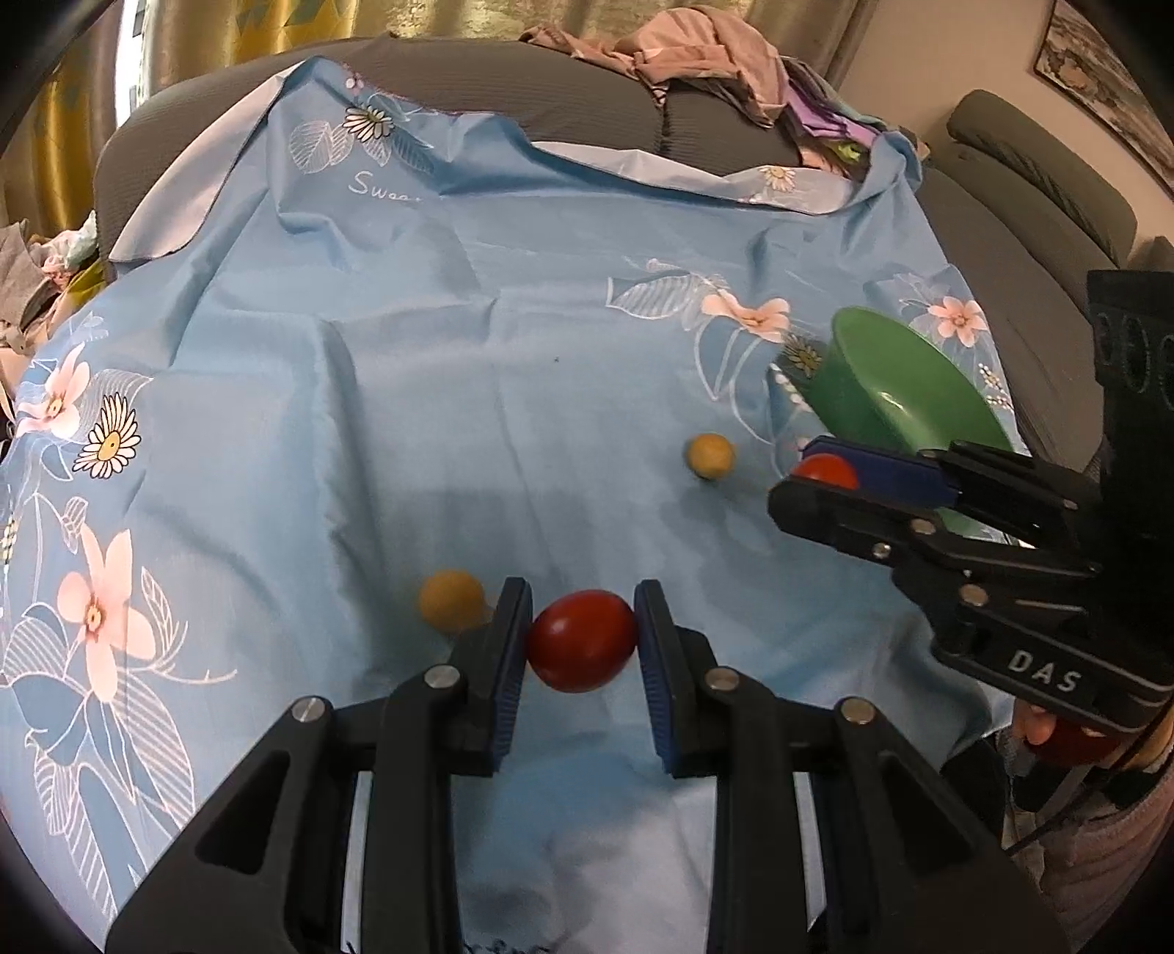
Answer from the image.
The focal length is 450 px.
<question>If the dark red tomato at 580,641 were moved to exactly where the yellow fruit at 711,455 is, would it look bigger in the photo?</question>
<answer>No</answer>
<question>In a depth visualization where nearer surfaces are drawn brighter, which would appear brighter, the yellow fruit at 711,455 or the dark red tomato at 580,641?</question>
<answer>The dark red tomato</answer>
